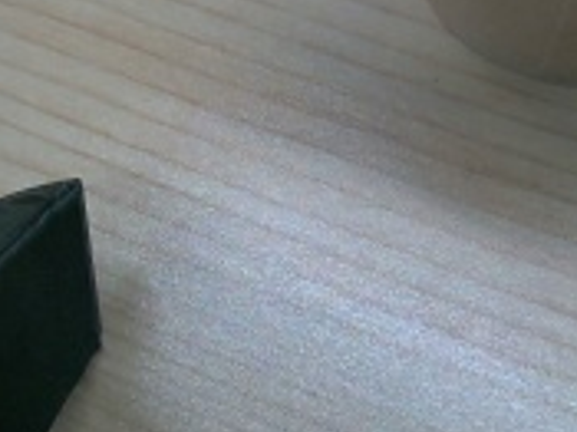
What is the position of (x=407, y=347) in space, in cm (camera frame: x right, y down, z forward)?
(1.6, 1.8, 9.8)

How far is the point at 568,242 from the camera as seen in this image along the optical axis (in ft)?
0.330

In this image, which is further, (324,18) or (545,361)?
(324,18)

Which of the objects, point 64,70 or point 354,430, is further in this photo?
point 64,70

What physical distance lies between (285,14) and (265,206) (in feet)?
0.116

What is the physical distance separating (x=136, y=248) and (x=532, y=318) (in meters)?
0.057

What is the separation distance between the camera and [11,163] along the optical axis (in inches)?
4.57

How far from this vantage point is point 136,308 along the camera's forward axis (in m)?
0.105

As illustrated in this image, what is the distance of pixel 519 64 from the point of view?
10.9 cm

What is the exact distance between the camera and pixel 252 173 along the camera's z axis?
11.1 centimetres

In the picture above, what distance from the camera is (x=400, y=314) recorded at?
0.328 ft

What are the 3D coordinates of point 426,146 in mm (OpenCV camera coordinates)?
(22, -11, 109)

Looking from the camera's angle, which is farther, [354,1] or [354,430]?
[354,1]

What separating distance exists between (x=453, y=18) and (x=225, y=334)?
0.060 m

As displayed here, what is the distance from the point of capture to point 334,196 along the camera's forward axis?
0.354ft

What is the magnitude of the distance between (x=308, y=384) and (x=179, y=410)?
17 mm

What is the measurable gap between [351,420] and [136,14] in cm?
7.6

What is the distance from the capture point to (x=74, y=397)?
10.2 centimetres

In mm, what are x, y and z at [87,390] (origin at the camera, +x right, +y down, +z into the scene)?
(-26, 23, 102)

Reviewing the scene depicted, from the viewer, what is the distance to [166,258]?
0.107 meters

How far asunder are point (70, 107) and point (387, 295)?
5.9cm
